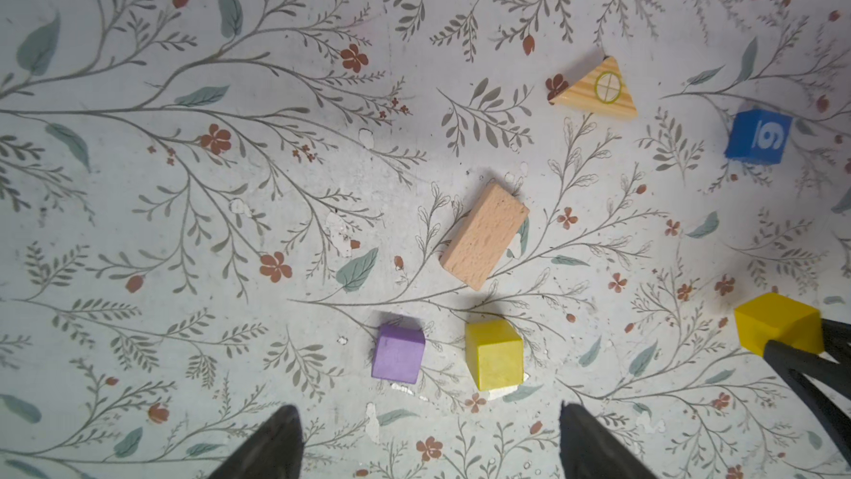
[INFO] required lateral move for the yellow cube at (492, 339): right
[INFO] the purple cube at (399, 351) lateral position vs fingertips: left: 2.1 cm
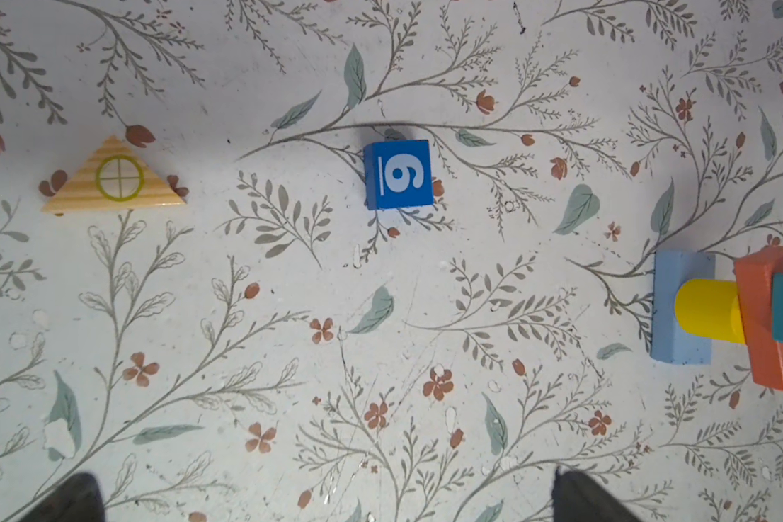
[INFO] required lateral move for the blue cube at (398, 180): right
[INFO] the tan triangle lateral position vs fingertips: left: 10.0 cm
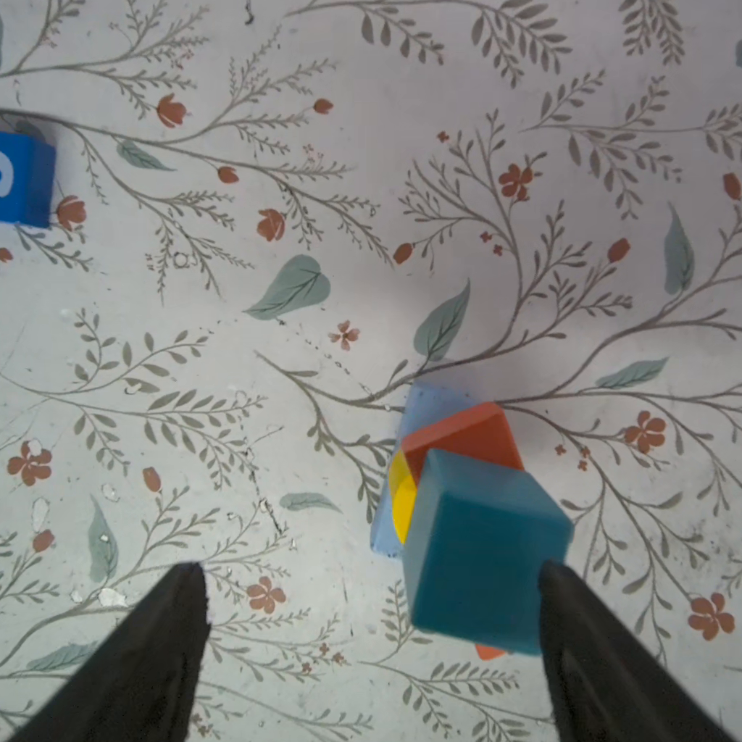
[INFO] required lateral move for the teal cube at (490, 525): right
[INFO] the orange block at (476, 435) lateral position vs fingertips: right: 2.9 cm
